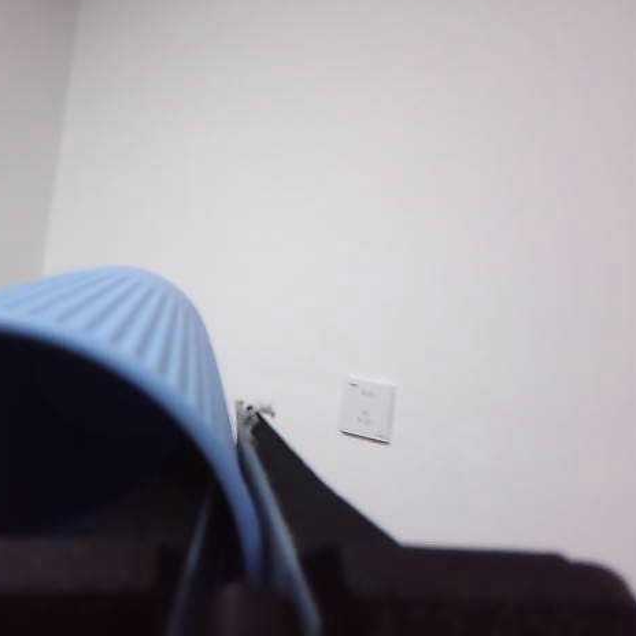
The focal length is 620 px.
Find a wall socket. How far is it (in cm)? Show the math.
Pixel: (368, 409)
Edges: (363, 438), (371, 377)
Span in the image = sqrt((371 - 363)^2 + (438 - 377)^2) = 62 px
True span ≈ 9.6 cm
Distance from the camera = focal length * true span / span in the image = 620 * 9.6 / 62 = 96.0 cm
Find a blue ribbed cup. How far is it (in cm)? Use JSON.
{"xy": [65, 333], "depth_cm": 8.7}
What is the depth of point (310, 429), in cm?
101.5
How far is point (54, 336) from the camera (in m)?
0.09
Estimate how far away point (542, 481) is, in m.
0.82
